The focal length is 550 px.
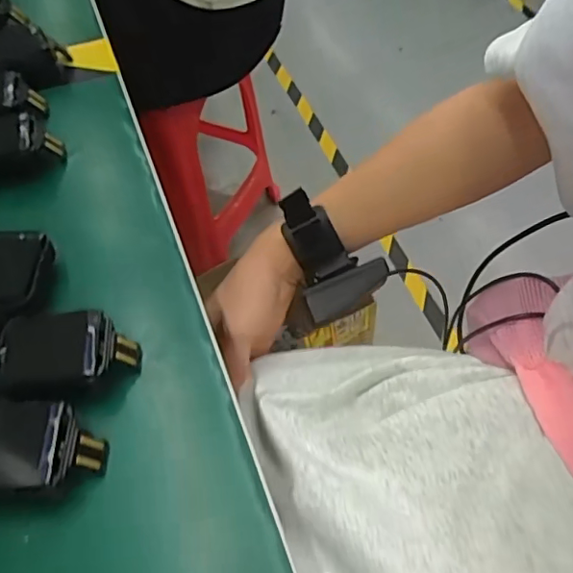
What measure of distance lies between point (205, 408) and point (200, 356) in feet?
0.076

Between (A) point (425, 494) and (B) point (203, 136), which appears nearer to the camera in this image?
(A) point (425, 494)

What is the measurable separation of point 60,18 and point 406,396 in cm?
51.4

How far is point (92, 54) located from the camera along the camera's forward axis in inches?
13.51

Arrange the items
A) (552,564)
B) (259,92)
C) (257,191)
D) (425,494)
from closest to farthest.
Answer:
(552,564) → (425,494) → (257,191) → (259,92)

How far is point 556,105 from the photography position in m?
0.304

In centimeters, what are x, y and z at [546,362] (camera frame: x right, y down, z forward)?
(16.1, 4.7, 33.1)

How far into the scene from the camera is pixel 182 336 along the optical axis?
223mm

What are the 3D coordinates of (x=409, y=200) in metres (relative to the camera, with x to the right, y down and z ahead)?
(0.089, -0.062, 0.399)

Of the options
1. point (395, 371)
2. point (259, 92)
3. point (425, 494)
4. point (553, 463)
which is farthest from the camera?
point (259, 92)

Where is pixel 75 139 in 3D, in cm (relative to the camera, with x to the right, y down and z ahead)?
(-10.9, -7.6, 29.6)

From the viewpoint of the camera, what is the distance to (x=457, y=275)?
112.5 cm

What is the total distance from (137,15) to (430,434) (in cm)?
68.5

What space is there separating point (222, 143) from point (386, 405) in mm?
1055

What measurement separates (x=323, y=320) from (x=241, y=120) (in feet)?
3.039

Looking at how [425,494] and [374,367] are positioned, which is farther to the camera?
[374,367]

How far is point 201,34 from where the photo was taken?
0.784 metres

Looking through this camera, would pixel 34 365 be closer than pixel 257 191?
Yes

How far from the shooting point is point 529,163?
38.9 cm

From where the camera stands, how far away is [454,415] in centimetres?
33.0

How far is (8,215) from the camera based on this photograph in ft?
0.869

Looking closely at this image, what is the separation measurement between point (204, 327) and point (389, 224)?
22.2 cm

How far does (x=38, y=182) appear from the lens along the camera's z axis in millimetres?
276
